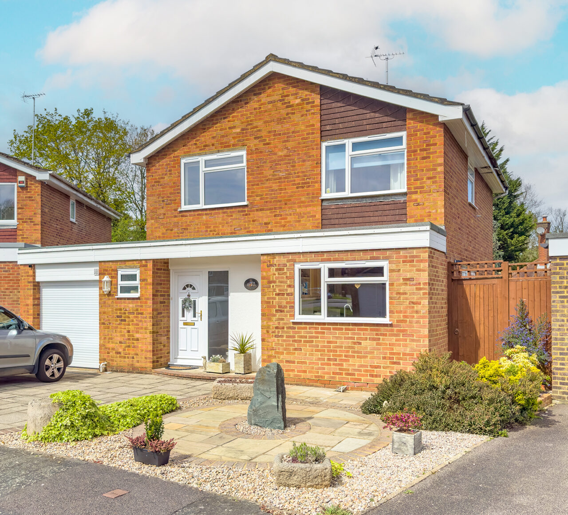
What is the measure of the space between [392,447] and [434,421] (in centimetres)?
132

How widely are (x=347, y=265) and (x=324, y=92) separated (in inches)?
159

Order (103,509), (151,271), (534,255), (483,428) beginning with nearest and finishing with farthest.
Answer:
(103,509)
(483,428)
(151,271)
(534,255)

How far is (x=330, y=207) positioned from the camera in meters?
11.4

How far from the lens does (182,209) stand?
13.0 m

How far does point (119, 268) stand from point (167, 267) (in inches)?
45.2

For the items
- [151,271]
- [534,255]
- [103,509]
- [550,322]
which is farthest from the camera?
[534,255]

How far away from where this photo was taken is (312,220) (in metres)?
11.5

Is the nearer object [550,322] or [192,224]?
[550,322]

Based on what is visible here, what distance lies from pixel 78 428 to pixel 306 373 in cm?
469

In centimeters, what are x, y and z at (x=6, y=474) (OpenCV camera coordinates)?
(-286, 224, 552)

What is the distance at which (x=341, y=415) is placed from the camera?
7906 mm

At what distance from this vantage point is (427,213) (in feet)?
34.5

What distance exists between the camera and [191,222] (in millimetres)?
12961

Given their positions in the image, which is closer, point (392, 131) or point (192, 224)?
point (392, 131)

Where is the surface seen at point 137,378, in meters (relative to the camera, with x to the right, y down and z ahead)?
(-3.18, 2.63, 11.63)

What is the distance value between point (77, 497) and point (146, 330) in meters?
7.49

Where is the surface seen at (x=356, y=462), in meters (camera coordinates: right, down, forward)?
(0.77, 2.19, 5.70)

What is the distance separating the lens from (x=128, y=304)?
1258 cm

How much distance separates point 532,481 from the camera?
529 centimetres

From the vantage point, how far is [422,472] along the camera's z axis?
215 inches

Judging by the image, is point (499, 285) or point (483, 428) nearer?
point (483, 428)

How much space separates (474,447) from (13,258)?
47.2 ft
